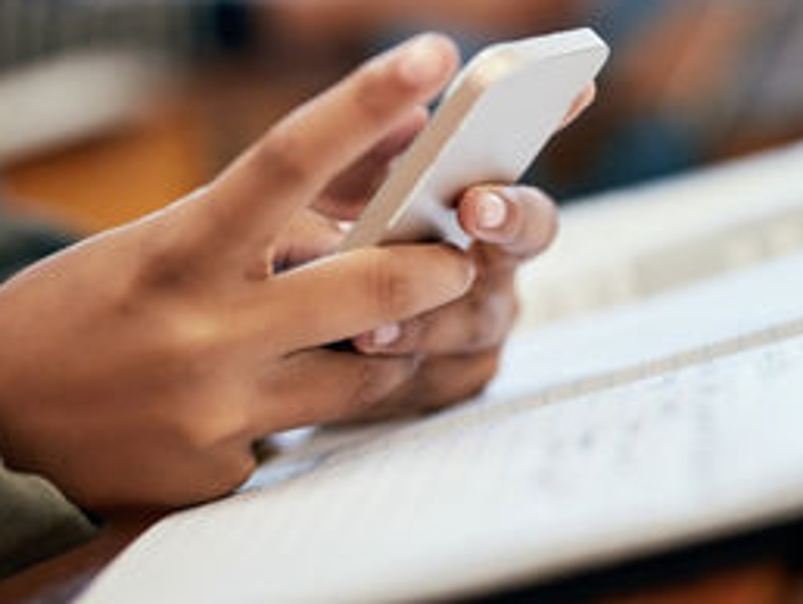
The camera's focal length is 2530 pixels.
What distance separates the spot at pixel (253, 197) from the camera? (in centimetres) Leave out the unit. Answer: 64.5
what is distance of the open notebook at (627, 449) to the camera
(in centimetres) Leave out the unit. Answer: 61.7
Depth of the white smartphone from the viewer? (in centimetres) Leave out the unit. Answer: 65.7
